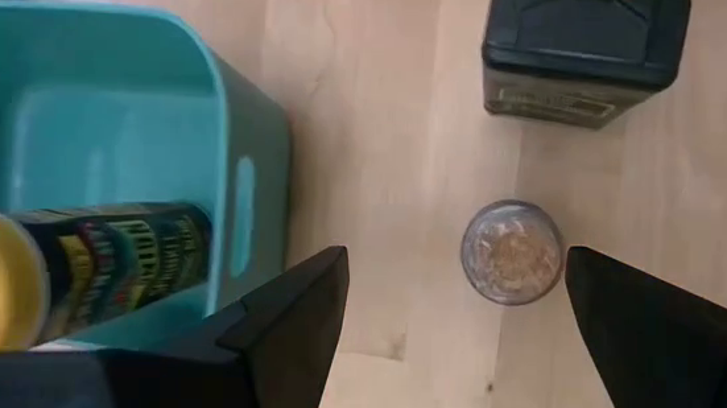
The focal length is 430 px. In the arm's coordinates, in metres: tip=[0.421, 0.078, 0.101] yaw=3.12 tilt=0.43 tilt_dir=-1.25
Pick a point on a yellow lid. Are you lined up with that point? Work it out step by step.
Yellow lid: at (19, 270)
Going straight down, the gripper lands at: (464, 255)
Error right in the image: about -0.134 m
Error up in the image: about -0.001 m
Image right, in the arm's axes = (cos(yaw), sin(yaw)) = (cos(3.12), sin(3.12)) = (-1.000, 0.022)
Image up, in the arm's axes = (-sin(yaw), cos(yaw)) = (-0.022, -1.000)
Move = error right * image right + error up * image up = -0.134 * (-1.000, 0.022) + (-0.001) * (-0.022, -1.000) = (0.134, -0.002) m
Goal = tip + move = (0.421, 0.078) + (0.134, -0.002) = (0.555, 0.076) m
Length of the move = sqrt(0.134^2 + (-0.002)^2) = 0.134 m
Lined up (within 0.02 m)? 0.134 >= 0.02, so no
